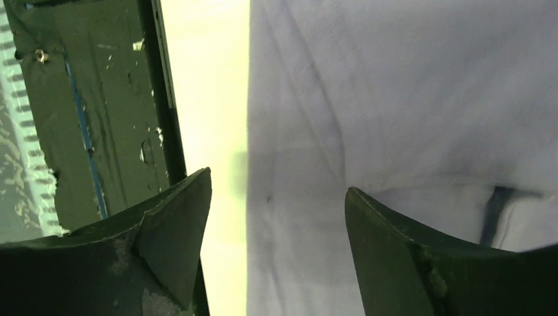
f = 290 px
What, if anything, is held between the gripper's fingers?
Nothing appears to be held
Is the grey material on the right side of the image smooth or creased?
Creased
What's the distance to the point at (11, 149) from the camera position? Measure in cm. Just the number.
21.5
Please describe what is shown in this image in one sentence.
Two dark gripper fingers extend into view above a creased grey fabric-like surface, with a pale yellow strip beside it and a worn, dark green panel on the left.
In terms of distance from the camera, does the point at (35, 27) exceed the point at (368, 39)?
Yes.
